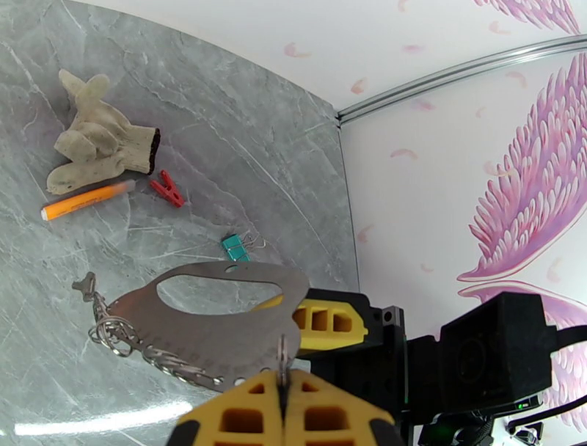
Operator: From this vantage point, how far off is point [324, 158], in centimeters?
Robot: 72.9 centimeters.
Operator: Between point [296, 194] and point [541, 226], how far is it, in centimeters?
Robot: 58.0 centimeters.
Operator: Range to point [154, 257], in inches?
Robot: 14.7 inches.
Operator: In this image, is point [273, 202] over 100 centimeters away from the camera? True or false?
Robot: False.
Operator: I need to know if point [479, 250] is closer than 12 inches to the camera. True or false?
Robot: False.
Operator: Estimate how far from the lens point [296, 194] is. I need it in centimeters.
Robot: 61.5 centimeters.
